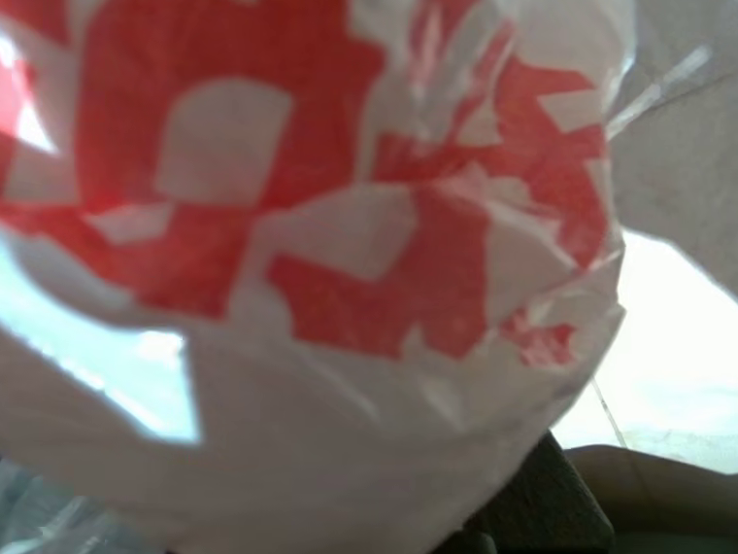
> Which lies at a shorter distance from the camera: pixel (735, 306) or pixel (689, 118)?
pixel (689, 118)
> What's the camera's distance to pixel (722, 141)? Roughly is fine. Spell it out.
thirteen inches
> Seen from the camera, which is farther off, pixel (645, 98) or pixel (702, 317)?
pixel (702, 317)
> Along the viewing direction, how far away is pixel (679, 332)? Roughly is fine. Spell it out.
seventeen inches
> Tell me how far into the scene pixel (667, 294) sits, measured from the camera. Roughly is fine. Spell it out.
sixteen inches
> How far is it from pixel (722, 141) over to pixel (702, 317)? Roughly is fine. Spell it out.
five inches
